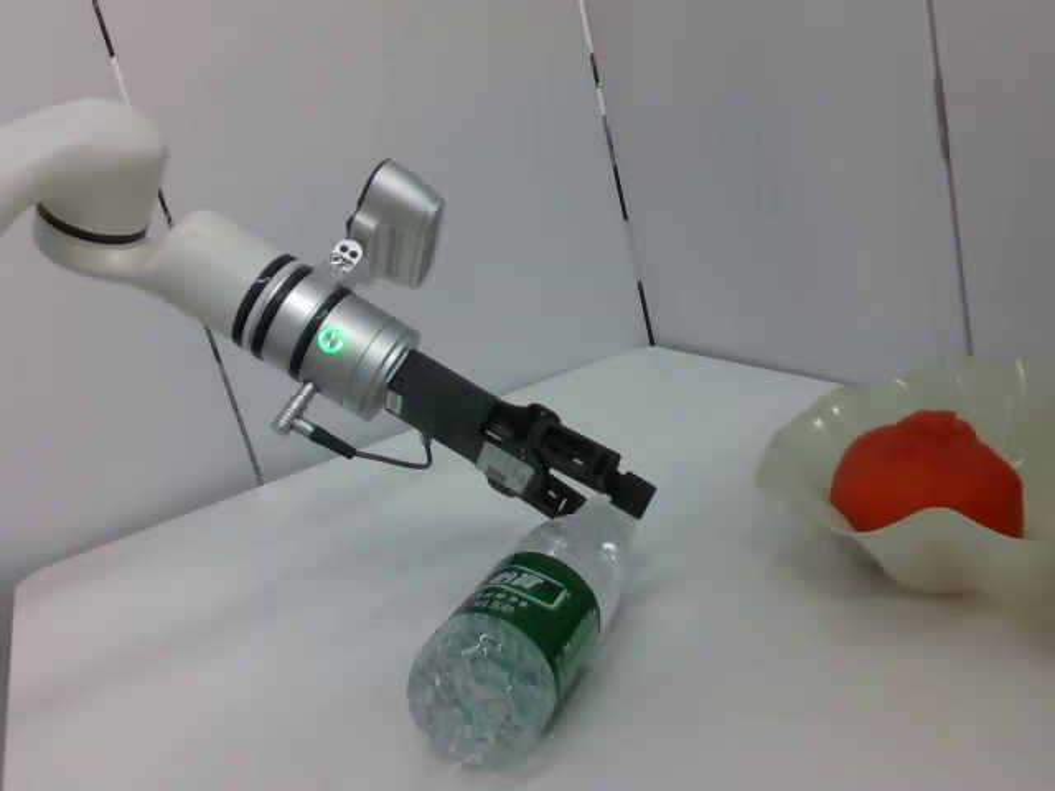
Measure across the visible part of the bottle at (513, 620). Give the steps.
Actual span ≈ 5.8 cm
Edge pixels: (470, 595), (583, 663)
Span in the image = √((583 − 470)² + (663 − 595)²) = 132 px
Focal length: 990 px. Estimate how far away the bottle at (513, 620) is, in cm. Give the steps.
Distance from the camera = focal length × actual span / span in the image = 990 × 5.8 / 132 = 43.5 cm
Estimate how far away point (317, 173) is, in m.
0.84
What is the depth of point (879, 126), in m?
0.64
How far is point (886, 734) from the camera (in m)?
0.38
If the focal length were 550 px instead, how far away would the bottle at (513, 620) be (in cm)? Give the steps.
Distance from the camera = focal length × actual span / span in the image = 550 × 5.8 / 132 = 24.2 cm
